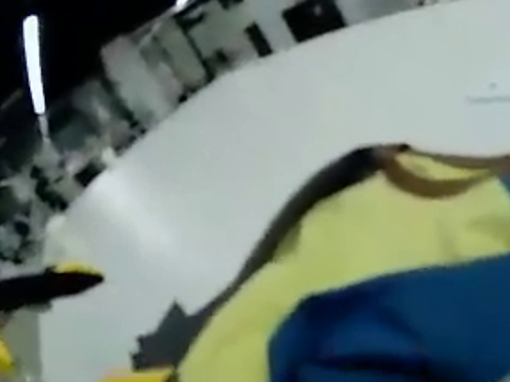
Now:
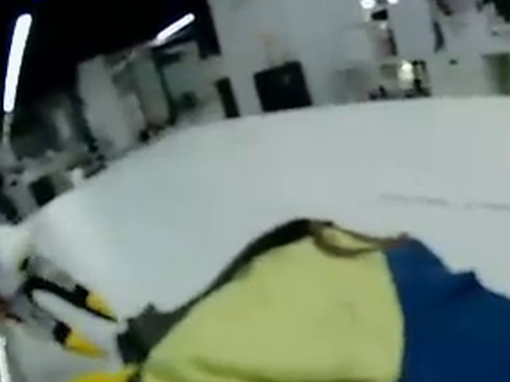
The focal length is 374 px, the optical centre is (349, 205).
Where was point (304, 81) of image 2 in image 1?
[335, 7]
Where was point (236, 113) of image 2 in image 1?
[269, 51]
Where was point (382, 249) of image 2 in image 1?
[498, 175]
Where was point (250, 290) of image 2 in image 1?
[300, 263]
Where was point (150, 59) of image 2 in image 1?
[175, 26]
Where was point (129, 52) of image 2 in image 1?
[151, 25]
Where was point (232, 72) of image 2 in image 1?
[259, 15]
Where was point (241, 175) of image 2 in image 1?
[280, 111]
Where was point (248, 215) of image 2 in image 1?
[292, 155]
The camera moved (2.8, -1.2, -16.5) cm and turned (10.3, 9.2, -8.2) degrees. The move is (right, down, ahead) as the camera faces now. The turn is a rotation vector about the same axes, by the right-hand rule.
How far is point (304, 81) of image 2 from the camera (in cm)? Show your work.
Match in image 1: (335, 7)
Lens distortion: too large to triangulate
Estimated depth: about 286.2 cm
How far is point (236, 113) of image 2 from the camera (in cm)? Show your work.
Match in image 1: (269, 51)
Lens distortion: too large to triangulate
Estimated depth: about 350.8 cm
